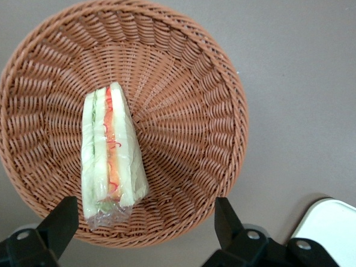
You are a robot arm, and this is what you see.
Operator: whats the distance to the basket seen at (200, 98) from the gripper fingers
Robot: From the end effector fingertips to the basket seen at (200, 98) it is 18 cm.
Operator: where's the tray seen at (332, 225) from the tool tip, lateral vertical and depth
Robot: For the jaws to reach the tray seen at (332, 225), they need to travel 26 cm to the right, 12 cm down and 16 cm forward.
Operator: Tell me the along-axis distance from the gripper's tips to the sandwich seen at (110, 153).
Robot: Only counting the approach direction, the sandwich seen at (110, 153) is forward of the fingertip plane by 7 cm.
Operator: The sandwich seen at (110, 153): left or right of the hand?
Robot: With respect to the fingers, the sandwich seen at (110, 153) is located on the left.
